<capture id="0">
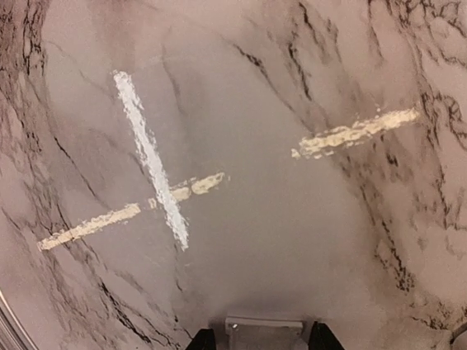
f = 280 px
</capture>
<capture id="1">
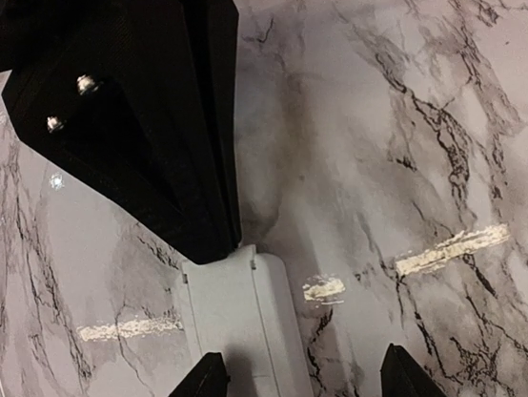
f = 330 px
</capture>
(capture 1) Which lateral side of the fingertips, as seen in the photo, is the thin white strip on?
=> Right
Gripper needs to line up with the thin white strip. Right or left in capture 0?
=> Left
